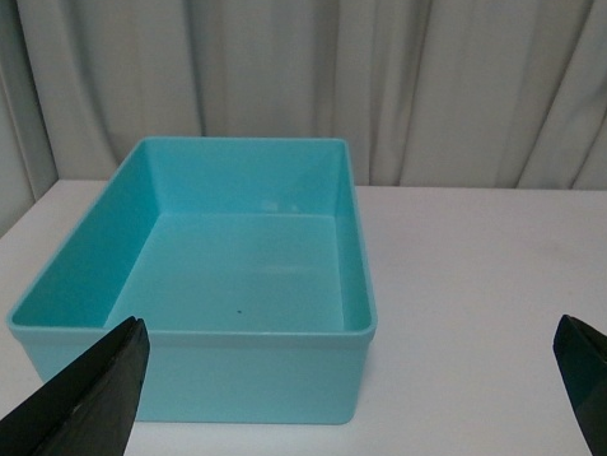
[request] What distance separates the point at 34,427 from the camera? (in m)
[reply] ~0.070m
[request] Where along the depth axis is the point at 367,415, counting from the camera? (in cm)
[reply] ~38.6cm
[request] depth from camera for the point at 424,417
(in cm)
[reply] ~38.5cm
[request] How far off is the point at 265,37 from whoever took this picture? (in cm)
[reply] ~57.2cm
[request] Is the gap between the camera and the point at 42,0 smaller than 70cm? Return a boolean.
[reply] true
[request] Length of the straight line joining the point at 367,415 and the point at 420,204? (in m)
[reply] ~0.346m
